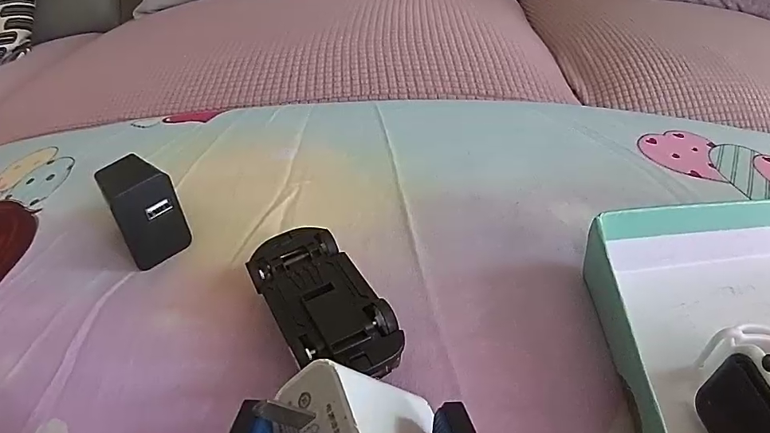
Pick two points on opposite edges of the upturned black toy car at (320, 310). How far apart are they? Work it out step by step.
Real size ≈ 3.4 cm
Endpoints: (281, 333), (368, 284)
Size in pixels = √((368 − 281)² + (333 − 284)²) = 100 px
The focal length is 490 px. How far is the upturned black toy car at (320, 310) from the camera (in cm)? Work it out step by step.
Distance = focal length × real size ÷ size in pixels = 490 × 3.4 ÷ 100 = 16.7 cm
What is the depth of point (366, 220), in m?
0.222
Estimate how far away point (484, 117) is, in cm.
28.0
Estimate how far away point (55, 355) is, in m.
0.189
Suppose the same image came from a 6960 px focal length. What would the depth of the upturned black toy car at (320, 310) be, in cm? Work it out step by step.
Distance = focal length × real size ÷ size in pixels = 6960 × 3.4 ÷ 100 = 236.6 cm
